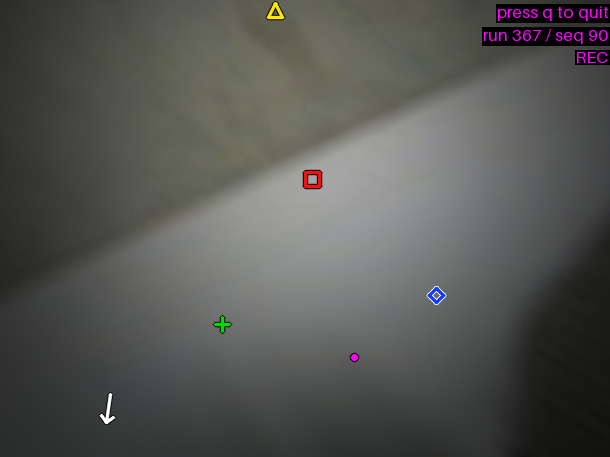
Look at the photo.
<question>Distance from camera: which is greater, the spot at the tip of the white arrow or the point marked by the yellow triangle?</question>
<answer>The point marked by the yellow triangle.</answer>
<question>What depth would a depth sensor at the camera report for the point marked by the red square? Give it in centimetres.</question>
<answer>60.1cm.</answer>
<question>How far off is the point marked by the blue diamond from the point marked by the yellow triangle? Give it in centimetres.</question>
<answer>31.6cm.</answer>
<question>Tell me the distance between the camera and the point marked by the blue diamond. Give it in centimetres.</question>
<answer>40.2cm.</answer>
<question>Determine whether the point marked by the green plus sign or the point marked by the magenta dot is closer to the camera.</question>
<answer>The point marked by the magenta dot.</answer>
